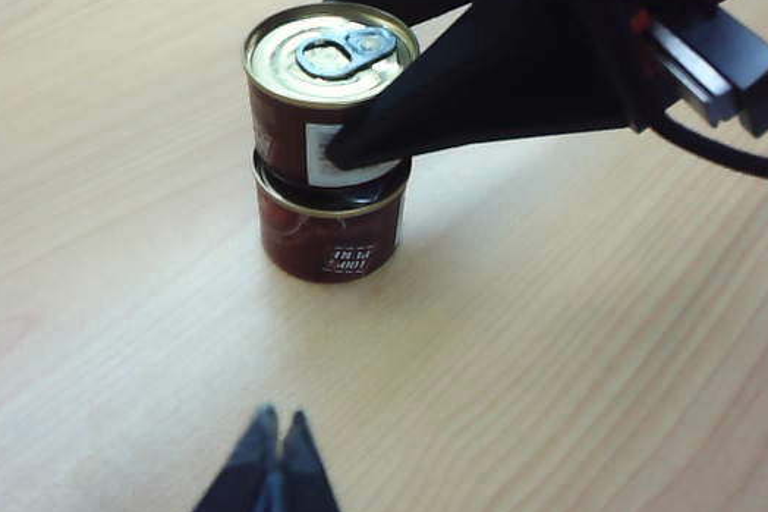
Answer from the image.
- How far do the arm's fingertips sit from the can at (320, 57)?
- About 5.2 inches.
